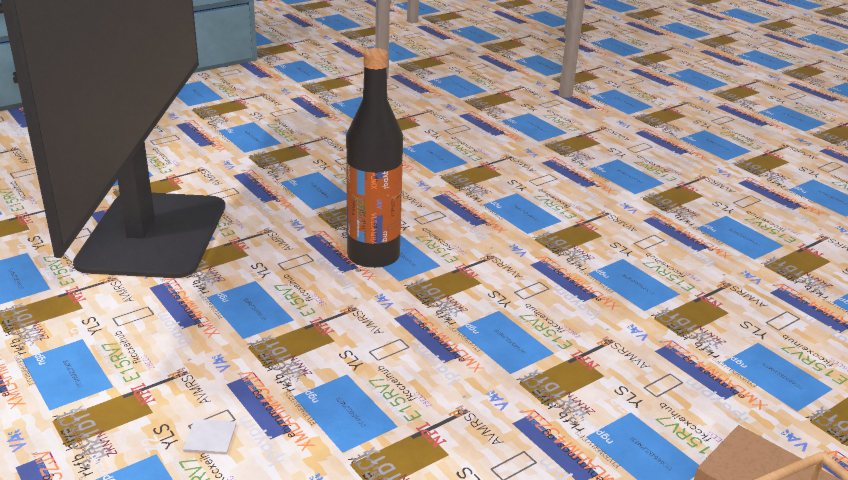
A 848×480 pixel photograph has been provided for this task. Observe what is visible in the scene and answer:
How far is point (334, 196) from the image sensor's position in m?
1.45

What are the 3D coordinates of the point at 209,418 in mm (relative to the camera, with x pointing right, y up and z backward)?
(-237, -197, -1004)

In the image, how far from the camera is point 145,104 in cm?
124.4

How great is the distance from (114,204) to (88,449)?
51.6 centimetres

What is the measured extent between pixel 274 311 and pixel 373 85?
0.32 metres

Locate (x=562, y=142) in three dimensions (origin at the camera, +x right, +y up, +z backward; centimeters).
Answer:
(25.1, 17.7, -164.9)

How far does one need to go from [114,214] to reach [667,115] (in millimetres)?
1046

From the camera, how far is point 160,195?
55.39 inches

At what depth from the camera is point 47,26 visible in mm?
929

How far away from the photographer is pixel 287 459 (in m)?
0.95

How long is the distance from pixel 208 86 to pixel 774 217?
108.7 centimetres

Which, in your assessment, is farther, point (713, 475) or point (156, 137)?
point (156, 137)

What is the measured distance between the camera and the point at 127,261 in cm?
124.6

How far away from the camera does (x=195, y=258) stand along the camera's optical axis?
1.26 metres

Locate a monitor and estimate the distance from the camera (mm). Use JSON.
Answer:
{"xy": [103, 125], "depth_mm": 1095}

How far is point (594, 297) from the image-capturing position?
48.48 inches

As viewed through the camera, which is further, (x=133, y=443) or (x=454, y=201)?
(x=454, y=201)

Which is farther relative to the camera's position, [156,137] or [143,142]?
[156,137]
